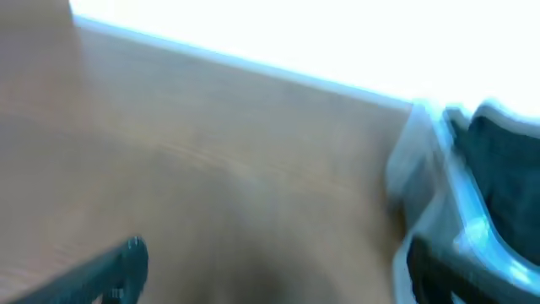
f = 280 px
- the black garment at pixel (507, 151) ahead of fingertips along the gripper's pointing direction: 13 cm
- L/R offset from the gripper to the black garment at pixel (507, 151): 20 cm to the right
